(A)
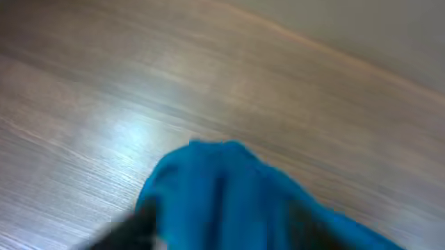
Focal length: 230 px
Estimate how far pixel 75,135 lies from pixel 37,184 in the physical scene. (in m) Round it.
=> 0.09 metres
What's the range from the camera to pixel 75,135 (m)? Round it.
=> 0.35 metres
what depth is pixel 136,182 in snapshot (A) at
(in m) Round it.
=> 0.34 metres
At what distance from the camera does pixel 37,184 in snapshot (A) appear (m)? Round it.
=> 0.33 metres
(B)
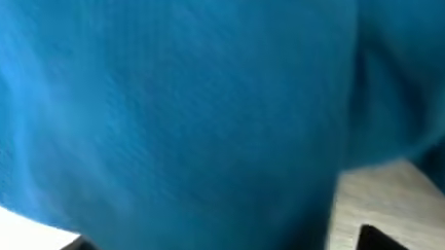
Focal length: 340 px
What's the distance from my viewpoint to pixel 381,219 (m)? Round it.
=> 0.13 metres
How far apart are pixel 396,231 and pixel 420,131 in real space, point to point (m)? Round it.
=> 0.04 metres
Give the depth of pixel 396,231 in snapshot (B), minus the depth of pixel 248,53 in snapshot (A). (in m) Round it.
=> -0.29 metres
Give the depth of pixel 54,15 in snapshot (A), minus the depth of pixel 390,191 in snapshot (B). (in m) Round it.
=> 0.28 metres
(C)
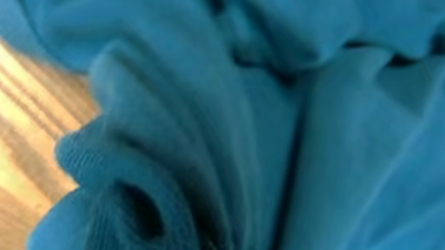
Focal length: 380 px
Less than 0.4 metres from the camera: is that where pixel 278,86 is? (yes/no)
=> yes
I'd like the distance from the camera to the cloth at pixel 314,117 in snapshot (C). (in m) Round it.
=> 0.26 metres
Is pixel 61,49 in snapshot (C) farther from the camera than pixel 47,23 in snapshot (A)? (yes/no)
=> no
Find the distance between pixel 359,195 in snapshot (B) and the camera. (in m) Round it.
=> 0.13 metres
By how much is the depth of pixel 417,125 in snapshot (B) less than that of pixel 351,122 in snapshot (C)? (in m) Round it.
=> 0.15 metres
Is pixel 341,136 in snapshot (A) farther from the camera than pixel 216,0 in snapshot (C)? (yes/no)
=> yes
